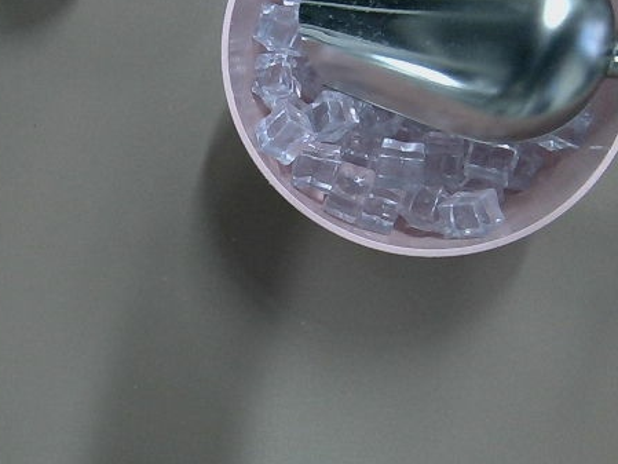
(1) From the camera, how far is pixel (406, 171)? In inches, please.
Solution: 13.9in.
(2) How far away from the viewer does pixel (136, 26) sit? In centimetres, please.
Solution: 41.6cm.
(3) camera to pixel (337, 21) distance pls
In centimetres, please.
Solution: 33.2cm.
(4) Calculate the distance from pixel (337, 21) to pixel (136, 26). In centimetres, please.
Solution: 15.4cm.
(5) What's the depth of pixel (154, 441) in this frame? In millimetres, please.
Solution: 385mm.
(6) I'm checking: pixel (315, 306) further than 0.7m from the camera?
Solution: No.
